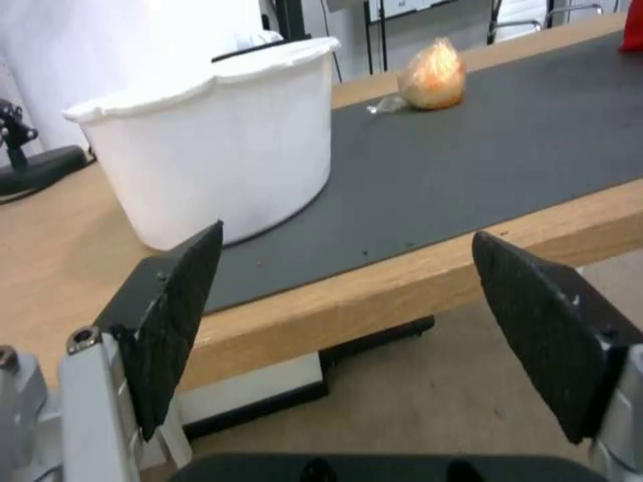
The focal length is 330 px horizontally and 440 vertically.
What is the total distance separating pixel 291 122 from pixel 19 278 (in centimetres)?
27.7

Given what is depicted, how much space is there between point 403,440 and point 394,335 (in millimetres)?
334

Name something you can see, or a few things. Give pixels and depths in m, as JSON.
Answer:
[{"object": "bowl", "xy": [214, 134], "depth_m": 0.215}]

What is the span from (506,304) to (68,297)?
299 mm

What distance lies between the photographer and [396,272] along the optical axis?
201 millimetres

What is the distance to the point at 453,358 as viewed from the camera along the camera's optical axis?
3.823ft

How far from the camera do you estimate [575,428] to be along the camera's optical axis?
7.9 cm

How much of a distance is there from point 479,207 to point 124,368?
0.228m

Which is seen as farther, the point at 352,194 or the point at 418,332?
the point at 418,332

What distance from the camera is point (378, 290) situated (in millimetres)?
194

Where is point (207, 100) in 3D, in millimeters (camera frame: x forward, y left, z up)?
(204, 72, 66)

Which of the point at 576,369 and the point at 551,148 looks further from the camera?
the point at 551,148

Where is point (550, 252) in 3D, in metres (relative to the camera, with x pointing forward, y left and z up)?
(0.199, -0.141, -0.005)

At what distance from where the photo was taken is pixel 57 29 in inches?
27.10

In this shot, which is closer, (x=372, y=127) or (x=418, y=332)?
(x=372, y=127)

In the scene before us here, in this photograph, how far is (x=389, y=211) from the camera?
0.254 metres

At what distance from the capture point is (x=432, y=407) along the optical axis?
104.8cm

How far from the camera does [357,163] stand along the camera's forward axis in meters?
0.339
